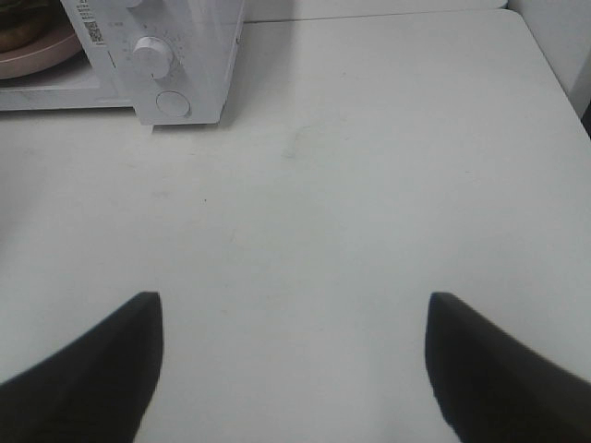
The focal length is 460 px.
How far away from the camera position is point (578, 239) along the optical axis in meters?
0.41

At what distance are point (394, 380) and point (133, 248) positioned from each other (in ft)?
0.85

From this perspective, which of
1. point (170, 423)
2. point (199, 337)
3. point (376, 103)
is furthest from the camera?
point (376, 103)

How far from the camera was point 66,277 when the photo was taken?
42.1 centimetres

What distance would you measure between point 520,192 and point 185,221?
0.32m

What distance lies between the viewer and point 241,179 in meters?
0.48

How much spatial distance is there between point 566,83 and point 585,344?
32.6cm

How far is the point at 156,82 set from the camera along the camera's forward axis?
48.3 centimetres

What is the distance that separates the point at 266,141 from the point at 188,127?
9.9 centimetres

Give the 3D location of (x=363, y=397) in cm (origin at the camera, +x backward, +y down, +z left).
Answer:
(-33.3, 13.9, -4.8)

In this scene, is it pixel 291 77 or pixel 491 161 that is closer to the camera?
pixel 491 161

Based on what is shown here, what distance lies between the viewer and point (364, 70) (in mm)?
591

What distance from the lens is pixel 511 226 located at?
1.374 ft

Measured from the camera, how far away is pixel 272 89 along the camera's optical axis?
0.58 meters

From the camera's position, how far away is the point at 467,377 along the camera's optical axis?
3.86 inches

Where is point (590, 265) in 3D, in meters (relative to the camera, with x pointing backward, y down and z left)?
(-0.388, 0.051, -0.245)

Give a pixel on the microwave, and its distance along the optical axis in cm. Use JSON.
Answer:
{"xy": [198, 37], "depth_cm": 44.3}

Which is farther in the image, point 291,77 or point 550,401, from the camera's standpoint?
point 291,77
